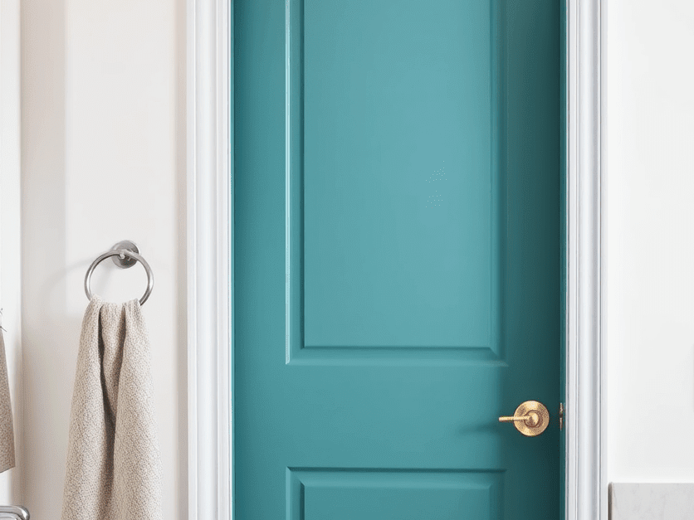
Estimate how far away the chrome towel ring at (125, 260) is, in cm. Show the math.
Endpoints: (84, 278), (153, 278)
Real size ≈ 13.2 cm
Apparent size = 153 - 84 = 69 px
Focal length ≈ 950 px
Depth = focal length · real size / apparent size = 950 · 13.2 / 69 = 181.7 cm
